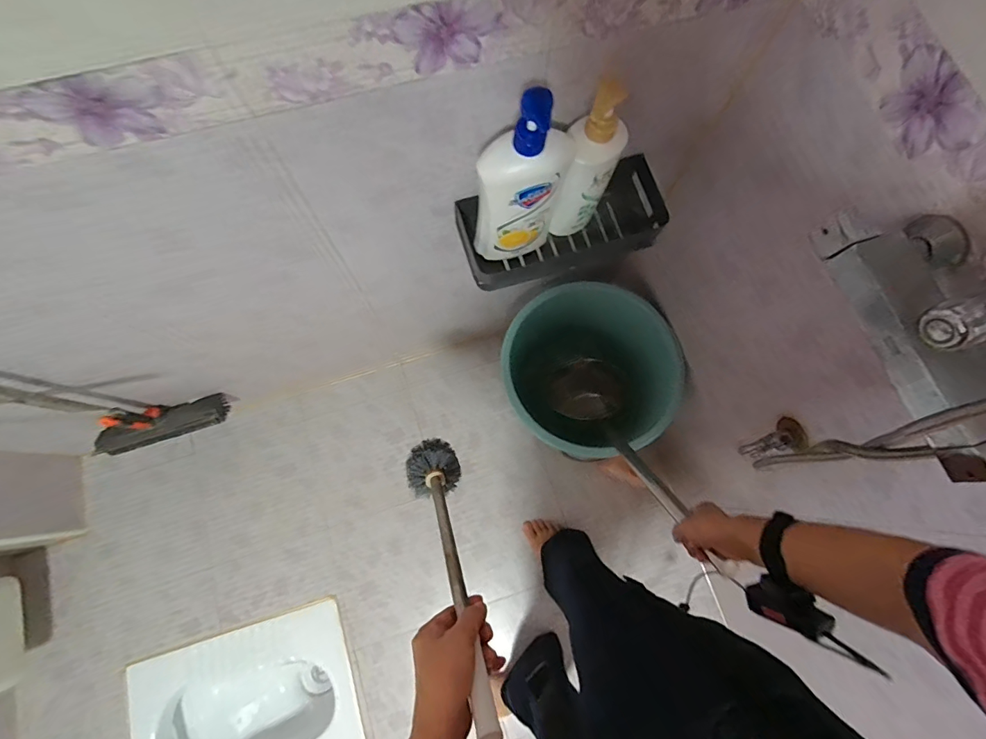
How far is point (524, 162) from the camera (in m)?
0.524
